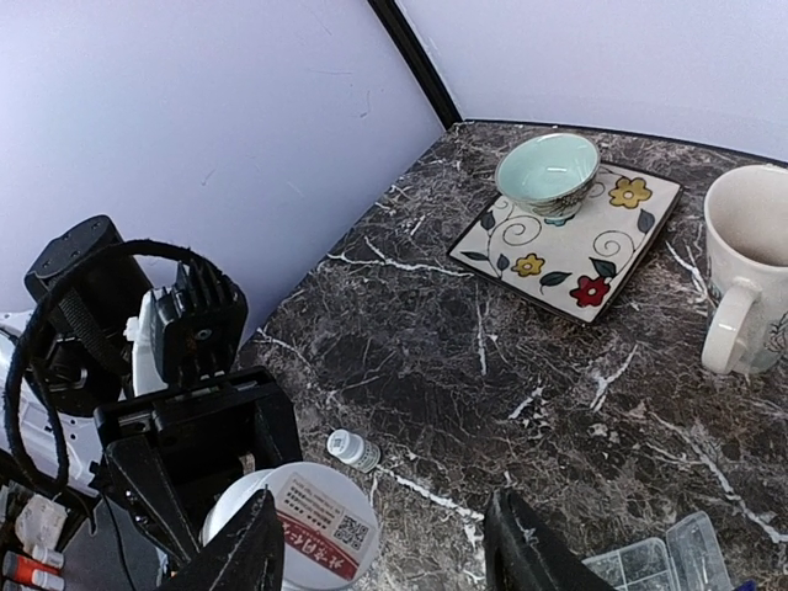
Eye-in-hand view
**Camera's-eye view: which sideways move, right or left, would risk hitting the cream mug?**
right

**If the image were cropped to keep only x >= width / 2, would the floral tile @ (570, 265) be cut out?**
no

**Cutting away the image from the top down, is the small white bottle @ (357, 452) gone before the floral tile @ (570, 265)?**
no

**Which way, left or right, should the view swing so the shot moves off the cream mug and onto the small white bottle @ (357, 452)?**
left

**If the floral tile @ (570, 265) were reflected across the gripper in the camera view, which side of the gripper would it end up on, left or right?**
left

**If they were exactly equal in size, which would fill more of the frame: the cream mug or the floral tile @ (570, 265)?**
the cream mug

